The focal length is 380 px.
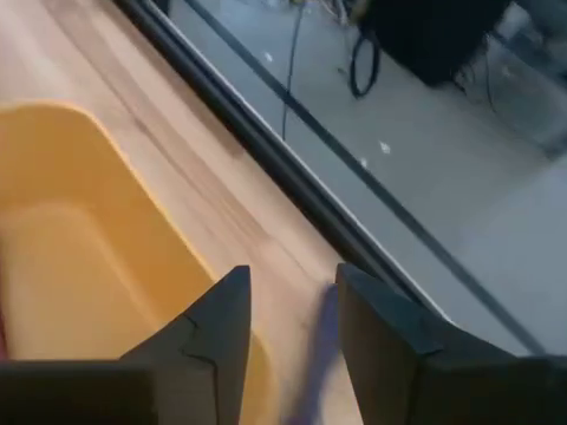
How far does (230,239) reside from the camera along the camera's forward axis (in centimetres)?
28.6

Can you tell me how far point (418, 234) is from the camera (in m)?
1.594

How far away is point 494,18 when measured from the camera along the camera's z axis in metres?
1.909

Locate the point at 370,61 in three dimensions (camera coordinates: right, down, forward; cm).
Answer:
(46.5, -81.3, 209.1)

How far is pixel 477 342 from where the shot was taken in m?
0.066

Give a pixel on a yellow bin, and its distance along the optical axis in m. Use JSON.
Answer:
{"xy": [62, 236], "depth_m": 0.237}

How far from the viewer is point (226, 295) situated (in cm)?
8.0

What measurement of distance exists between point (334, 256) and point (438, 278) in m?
1.335

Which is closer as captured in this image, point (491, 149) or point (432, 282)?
point (432, 282)

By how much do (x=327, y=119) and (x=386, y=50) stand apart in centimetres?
78.2

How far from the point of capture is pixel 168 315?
227 mm

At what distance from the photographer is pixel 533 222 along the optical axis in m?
1.863

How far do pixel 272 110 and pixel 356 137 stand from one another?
41.0 cm

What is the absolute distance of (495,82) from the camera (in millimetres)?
2440

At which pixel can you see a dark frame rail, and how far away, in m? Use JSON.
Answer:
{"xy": [274, 154], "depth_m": 0.328}

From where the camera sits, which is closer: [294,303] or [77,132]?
[77,132]

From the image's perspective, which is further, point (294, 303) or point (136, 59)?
point (136, 59)

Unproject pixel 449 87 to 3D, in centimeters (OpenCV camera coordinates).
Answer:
(97.2, -73.2, 230.2)

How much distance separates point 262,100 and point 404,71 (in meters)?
0.957
